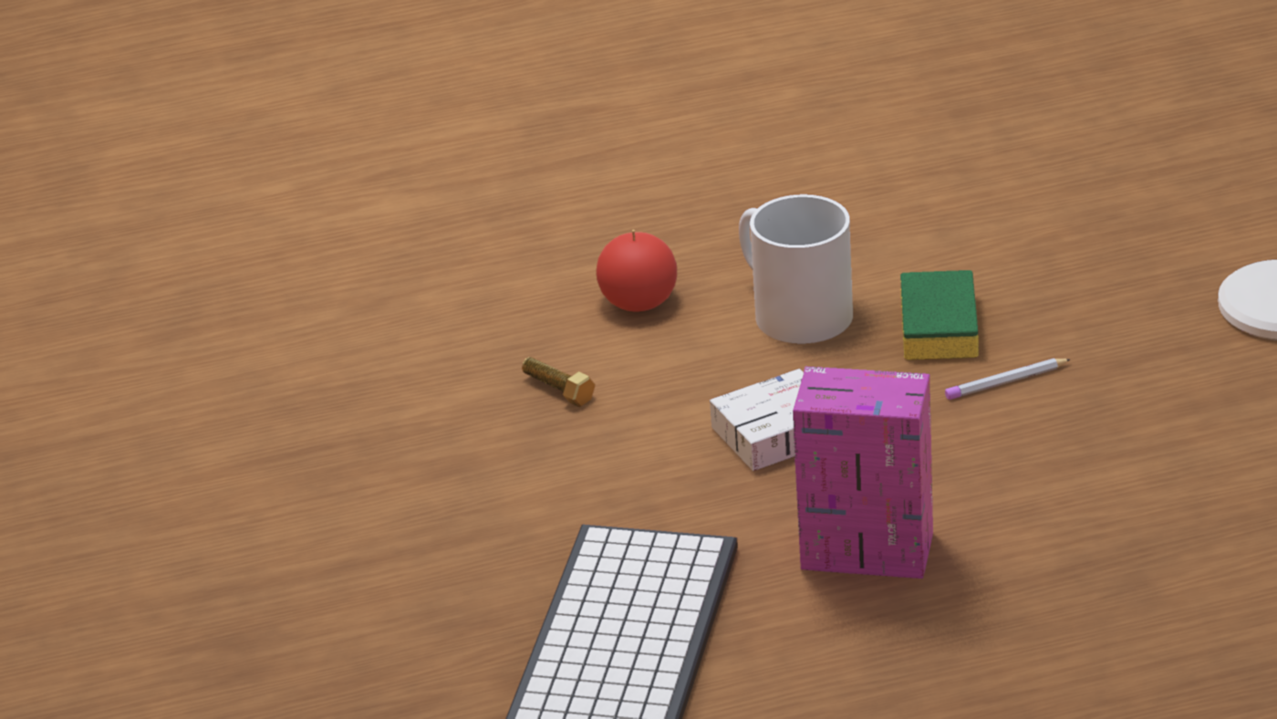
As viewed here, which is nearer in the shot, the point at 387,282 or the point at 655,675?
the point at 655,675

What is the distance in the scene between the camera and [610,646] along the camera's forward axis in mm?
2509

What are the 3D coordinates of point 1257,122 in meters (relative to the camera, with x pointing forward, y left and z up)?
(3.126, -0.597, 0.228)

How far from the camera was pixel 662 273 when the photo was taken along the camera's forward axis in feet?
9.485

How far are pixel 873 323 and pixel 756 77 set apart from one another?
1.531 feet

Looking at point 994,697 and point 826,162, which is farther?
point 826,162

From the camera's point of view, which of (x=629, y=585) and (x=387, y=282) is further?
(x=387, y=282)

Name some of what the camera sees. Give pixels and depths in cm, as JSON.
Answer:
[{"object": "pencil", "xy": [1003, 378], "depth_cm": 278.8}, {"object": "mug", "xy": [799, 267], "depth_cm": 282.2}]

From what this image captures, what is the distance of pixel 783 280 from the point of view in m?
2.833

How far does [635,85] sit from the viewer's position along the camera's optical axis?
10.728 ft

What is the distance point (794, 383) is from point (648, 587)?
0.283 m

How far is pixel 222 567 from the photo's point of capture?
2.654 m

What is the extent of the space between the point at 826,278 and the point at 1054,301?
0.216m

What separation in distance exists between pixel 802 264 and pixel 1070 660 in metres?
0.496

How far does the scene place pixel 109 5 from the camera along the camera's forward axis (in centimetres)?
349.3

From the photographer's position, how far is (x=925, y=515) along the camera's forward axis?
8.421 ft

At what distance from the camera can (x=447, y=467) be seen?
108.19 inches

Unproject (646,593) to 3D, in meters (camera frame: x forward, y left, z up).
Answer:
(2.560, -0.006, -0.185)
